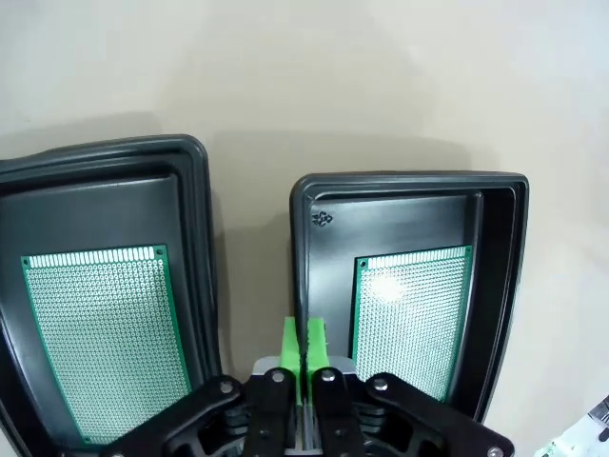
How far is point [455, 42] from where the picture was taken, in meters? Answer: The camera is 0.169 m from point [455, 42].
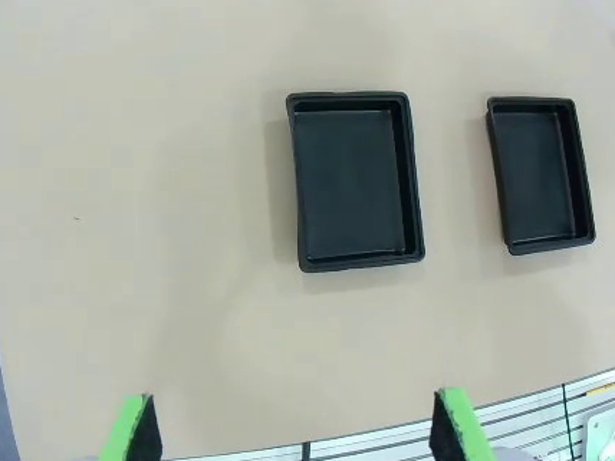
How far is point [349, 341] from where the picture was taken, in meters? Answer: The camera is 0.566 m from point [349, 341].
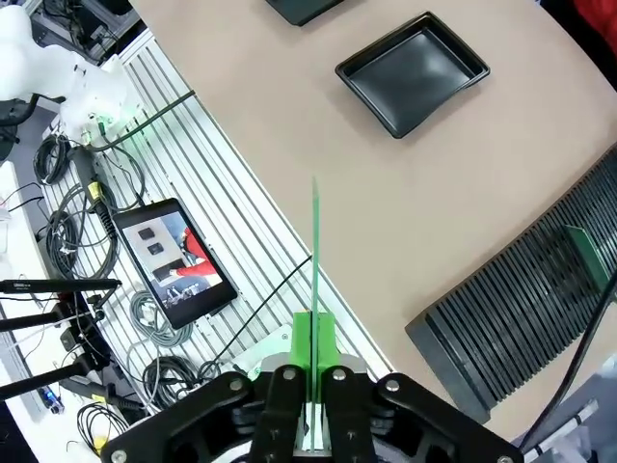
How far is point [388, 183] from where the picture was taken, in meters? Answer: The camera is 0.461 m from point [388, 183].
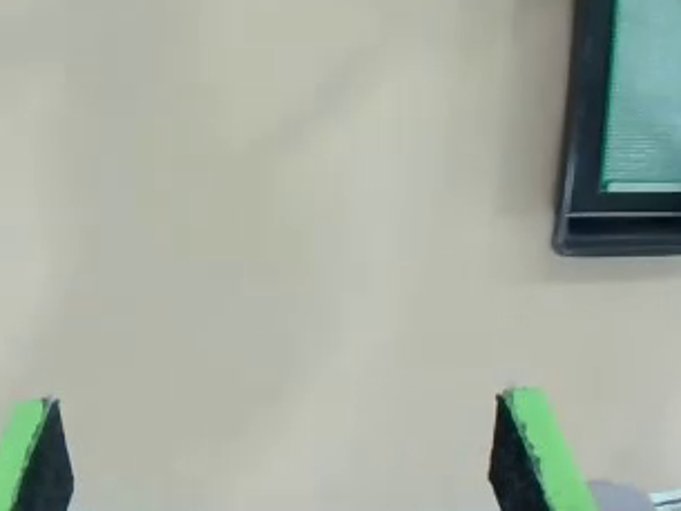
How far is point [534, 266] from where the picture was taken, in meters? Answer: The camera is 0.441 m from point [534, 266].
